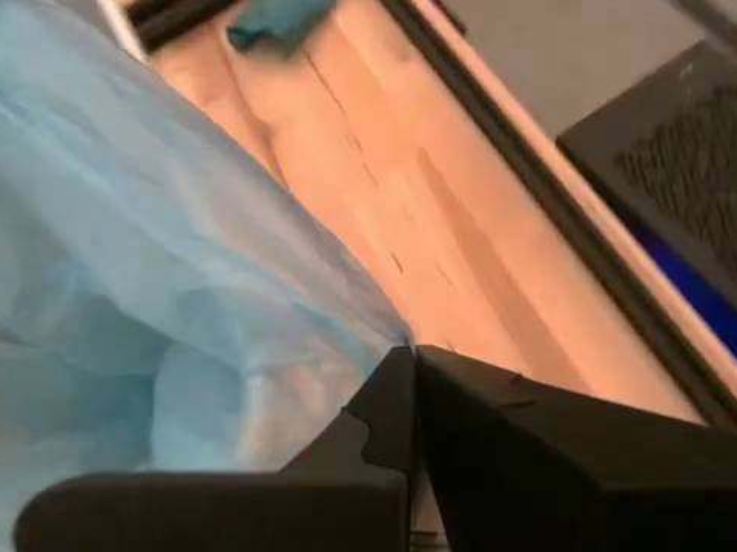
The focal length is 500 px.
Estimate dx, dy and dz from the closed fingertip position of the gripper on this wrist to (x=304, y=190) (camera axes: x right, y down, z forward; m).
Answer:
(-0.070, -0.101, 0.368)

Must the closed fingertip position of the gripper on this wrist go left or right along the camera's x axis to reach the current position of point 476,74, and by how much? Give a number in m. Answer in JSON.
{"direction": "right", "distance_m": 0.093}

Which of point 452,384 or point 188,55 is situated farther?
point 188,55

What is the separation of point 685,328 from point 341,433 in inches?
14.44

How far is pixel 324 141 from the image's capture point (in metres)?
0.493

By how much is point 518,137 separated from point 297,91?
23.7 cm

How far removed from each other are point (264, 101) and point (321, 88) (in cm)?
6.3

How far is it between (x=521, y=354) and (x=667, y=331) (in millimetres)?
103

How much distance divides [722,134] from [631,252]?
0.356 m

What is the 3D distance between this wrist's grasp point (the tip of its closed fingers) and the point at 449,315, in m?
0.300

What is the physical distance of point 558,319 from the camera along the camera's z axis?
0.384 metres

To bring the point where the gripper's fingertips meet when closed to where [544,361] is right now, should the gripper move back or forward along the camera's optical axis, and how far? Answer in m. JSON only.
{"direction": "forward", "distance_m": 0.267}

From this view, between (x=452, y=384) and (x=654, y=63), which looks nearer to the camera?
(x=452, y=384)

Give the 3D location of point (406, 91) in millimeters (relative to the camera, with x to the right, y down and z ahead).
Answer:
(37, -183, 493)

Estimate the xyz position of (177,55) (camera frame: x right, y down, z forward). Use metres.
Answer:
(-0.227, -0.262, 0.585)

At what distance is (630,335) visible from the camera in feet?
1.213

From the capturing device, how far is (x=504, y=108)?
45.0cm

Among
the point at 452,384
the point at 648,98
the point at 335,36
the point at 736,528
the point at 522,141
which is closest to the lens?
the point at 736,528

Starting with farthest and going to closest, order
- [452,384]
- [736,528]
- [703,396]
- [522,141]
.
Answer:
[522,141] > [703,396] > [452,384] > [736,528]

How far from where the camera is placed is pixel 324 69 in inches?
20.71

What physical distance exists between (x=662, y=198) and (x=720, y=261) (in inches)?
3.77

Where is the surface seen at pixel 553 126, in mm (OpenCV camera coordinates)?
(246, -199, 665)

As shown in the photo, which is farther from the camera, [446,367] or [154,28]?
[154,28]

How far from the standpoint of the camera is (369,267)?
1.423 ft

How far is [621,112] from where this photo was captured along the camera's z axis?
0.646m

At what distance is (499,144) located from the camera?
0.440 metres

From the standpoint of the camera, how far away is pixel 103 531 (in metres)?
0.037
